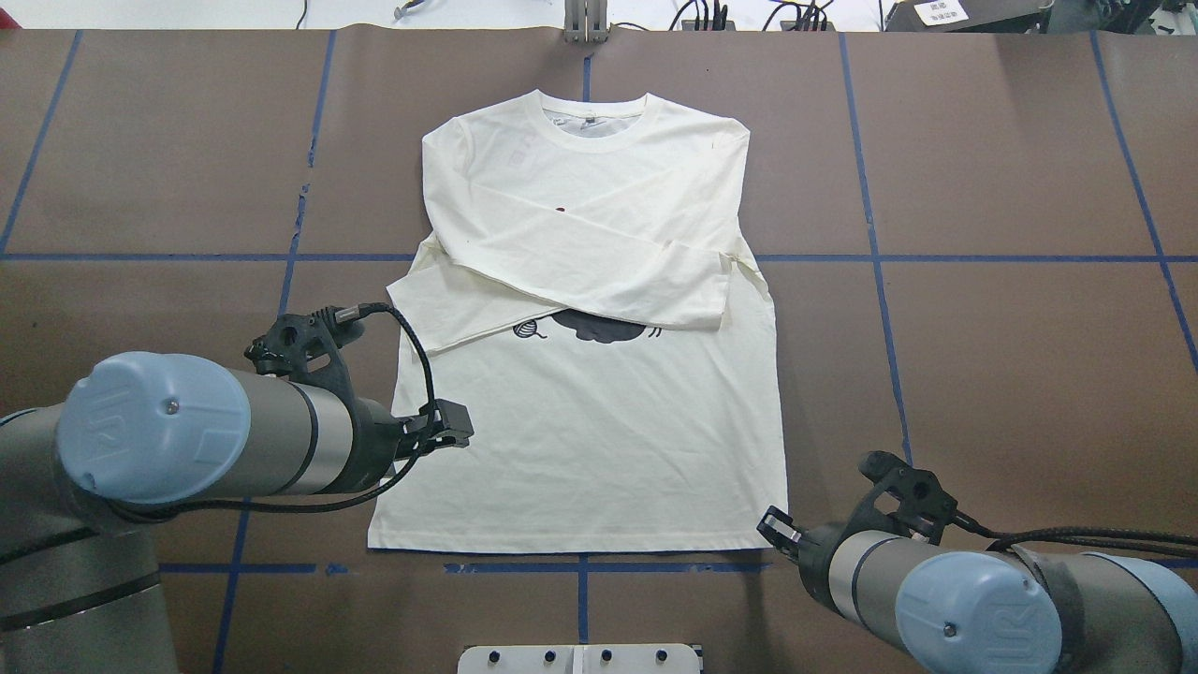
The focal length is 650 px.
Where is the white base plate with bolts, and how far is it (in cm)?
(635, 658), 71.0 cm
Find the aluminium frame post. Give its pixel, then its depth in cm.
(585, 21), 98.9 cm
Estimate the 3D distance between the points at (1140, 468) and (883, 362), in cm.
32.7
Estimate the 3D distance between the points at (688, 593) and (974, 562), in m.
0.410
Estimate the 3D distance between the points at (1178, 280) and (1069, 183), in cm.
19.0
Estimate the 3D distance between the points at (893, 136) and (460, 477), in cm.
78.9
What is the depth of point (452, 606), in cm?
74.0
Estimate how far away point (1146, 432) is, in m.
0.825
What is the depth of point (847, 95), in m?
0.999
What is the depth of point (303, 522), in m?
0.767
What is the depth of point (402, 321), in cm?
85.6
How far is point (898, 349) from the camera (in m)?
0.857
